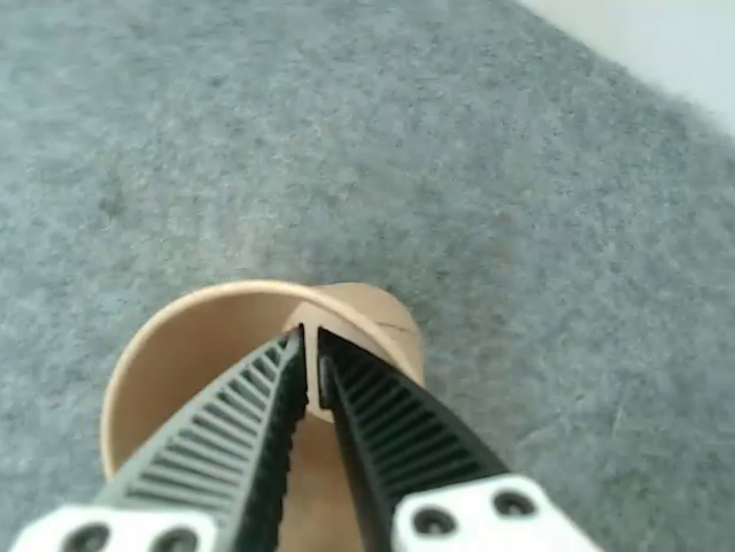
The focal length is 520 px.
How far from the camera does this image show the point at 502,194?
0.240m

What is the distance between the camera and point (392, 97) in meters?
0.237

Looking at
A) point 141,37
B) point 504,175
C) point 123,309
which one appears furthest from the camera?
point 504,175

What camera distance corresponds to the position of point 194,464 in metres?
0.086

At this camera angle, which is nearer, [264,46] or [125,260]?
[125,260]

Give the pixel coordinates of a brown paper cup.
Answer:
[184, 345]

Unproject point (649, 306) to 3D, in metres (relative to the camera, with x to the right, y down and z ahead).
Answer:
(0.134, 0.014, 0.246)

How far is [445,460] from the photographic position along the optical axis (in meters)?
0.088

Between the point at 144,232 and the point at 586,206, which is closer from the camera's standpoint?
the point at 144,232

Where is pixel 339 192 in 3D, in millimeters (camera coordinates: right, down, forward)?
(-12, -36, 219)

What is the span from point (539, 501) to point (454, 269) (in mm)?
154

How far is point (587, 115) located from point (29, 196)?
25.2cm

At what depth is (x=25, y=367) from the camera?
174mm

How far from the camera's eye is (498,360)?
219 mm

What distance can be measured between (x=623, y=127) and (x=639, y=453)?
161mm

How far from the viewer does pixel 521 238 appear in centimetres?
23.7

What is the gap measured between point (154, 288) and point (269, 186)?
60mm

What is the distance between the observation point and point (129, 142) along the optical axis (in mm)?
202
